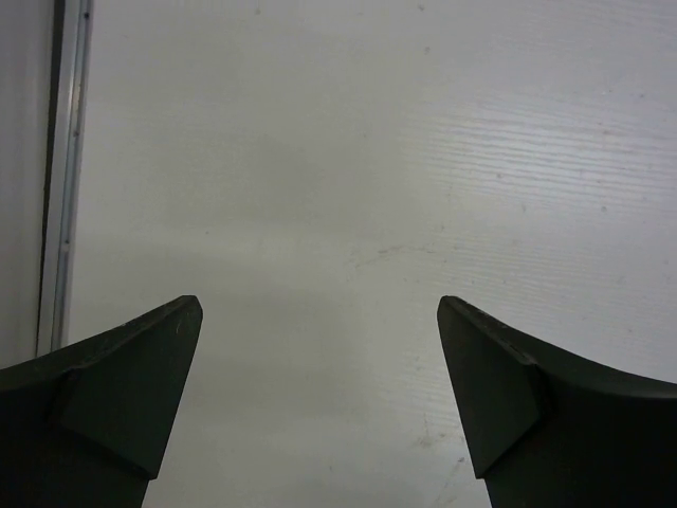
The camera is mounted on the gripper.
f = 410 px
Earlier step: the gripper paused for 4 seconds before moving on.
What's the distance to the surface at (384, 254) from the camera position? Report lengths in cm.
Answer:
25.7 centimetres
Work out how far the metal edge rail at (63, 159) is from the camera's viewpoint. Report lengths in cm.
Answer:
26.2 centimetres
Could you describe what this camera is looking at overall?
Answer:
The view is mostly a pale, off-white surface with a few small specks and scuffs. Two dark gripper fingers reach in from the lower corners, and a metal strip runs along the left side. Nothing is being held between the fingers.
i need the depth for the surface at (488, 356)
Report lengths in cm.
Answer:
10.4 centimetres
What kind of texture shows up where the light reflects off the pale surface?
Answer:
Fine, roughly parallel lines like wood grain show up there.
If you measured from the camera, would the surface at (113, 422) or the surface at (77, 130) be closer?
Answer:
The surface at (113, 422)
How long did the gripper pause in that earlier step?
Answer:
It paused for 4 seconds.
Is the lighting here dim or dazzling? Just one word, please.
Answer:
Dim
